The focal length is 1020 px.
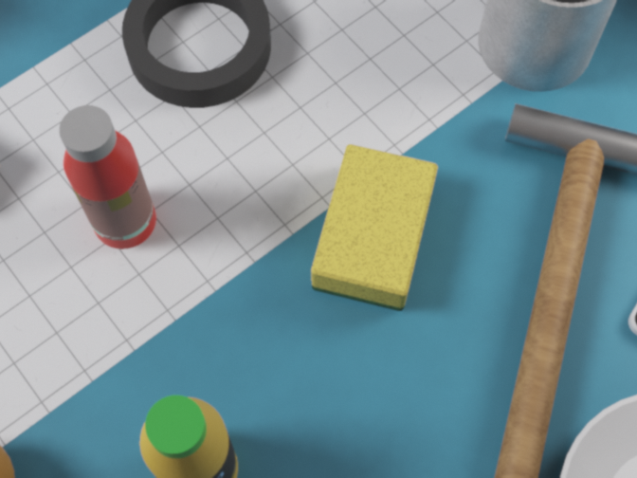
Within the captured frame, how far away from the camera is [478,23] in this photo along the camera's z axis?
2.477 ft

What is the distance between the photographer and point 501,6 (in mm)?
677

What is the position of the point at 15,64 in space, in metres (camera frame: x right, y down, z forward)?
(-0.220, -0.127, 0.741)

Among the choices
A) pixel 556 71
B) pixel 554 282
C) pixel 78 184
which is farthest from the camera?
pixel 556 71

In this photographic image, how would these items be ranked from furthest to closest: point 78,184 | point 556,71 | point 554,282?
point 556,71
point 554,282
point 78,184

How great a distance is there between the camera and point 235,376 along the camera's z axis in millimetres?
649

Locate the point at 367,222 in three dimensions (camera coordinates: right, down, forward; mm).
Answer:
(31, -11, 655)

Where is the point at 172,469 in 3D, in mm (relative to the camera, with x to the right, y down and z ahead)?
(-76, 120, 532)

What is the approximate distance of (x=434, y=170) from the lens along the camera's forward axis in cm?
67.0

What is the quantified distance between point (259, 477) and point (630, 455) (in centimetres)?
22.7

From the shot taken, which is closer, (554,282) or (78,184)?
(78,184)

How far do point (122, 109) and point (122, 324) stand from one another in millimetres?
161

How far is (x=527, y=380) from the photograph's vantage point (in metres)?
0.62

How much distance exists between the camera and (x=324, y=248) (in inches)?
25.51

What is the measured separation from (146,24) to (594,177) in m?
0.33

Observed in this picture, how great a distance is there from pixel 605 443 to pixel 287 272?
0.743 feet

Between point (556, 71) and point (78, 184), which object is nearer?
point (78, 184)

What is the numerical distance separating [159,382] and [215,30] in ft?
0.88

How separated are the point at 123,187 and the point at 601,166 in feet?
1.04

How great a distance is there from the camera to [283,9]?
76.0cm

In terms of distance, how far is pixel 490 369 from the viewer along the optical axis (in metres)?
0.65

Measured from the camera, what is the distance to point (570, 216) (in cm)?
66.6
